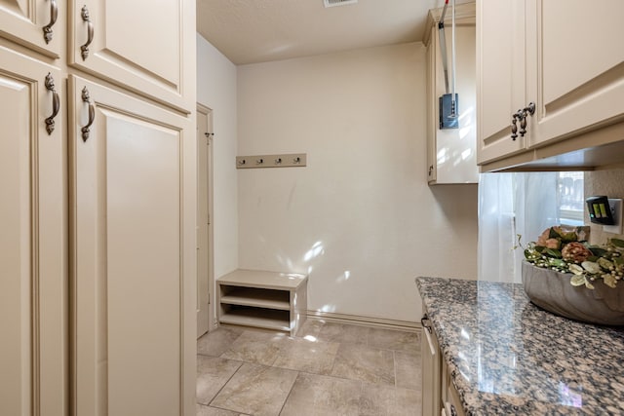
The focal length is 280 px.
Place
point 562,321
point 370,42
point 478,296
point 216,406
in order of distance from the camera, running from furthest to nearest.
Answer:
point 370,42 → point 216,406 → point 478,296 → point 562,321

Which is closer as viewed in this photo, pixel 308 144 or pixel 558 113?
pixel 558 113

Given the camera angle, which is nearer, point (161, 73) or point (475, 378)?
point (475, 378)

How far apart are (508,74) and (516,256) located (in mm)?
1399

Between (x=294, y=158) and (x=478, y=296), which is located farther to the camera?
(x=294, y=158)

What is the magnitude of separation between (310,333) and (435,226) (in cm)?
155

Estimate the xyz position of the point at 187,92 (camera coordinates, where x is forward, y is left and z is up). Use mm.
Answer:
(1141, 514, 480)

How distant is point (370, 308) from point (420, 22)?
2.60 meters

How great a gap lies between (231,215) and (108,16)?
2304 millimetres

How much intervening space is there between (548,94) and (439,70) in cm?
174

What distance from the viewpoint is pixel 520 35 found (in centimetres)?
83

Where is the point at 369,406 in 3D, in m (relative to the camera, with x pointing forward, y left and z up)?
(1.69, -0.35, -1.22)

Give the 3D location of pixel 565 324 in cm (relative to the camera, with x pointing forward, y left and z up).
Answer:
(85, -78, -36)

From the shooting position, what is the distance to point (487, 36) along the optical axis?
1.09 metres

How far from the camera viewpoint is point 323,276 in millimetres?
2857

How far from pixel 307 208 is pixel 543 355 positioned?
2307 mm

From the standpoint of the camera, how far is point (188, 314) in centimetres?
115

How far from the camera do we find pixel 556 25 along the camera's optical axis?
67cm

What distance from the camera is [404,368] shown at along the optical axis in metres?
2.06

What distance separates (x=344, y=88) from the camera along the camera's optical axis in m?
2.77

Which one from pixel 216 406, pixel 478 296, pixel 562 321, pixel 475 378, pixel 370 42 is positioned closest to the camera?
pixel 475 378

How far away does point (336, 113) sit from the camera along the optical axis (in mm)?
2795

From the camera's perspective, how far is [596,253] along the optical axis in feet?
2.92
